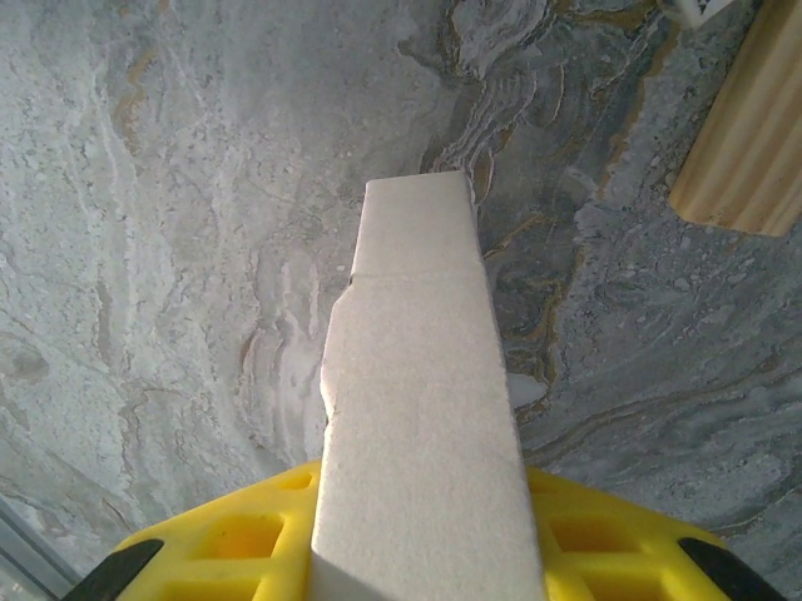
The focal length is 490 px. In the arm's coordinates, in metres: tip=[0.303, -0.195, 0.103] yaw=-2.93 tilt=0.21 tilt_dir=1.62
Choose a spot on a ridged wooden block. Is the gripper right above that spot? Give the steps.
Ridged wooden block: pixel (739, 182)
Where the gripper would land: (422, 245)
Offset right in the picture ~ 0.084 m
Offset up in the picture ~ 0.030 m
Picture right, in the arm's axes = (cos(yaw), sin(yaw)) = (cos(-2.93), sin(-2.93)) = (-0.978, -0.210)
Picture up, in the arm's axes = (-sin(yaw), cos(yaw)) = (0.210, -0.978)
Move = offset right * picture right + offset up * picture up = 0.084 * (-0.978, -0.210) + 0.030 * (0.210, -0.978) = (-0.076, -0.047) m
Target = tip + move = (0.303, -0.195) + (-0.076, -0.047) = (0.227, -0.242) m
Distance to move = sqrt((-0.076)**2 + (-0.047)**2) = 0.089 m
Lined up (within 0.02 m)? 0.089 >= 0.02, so no
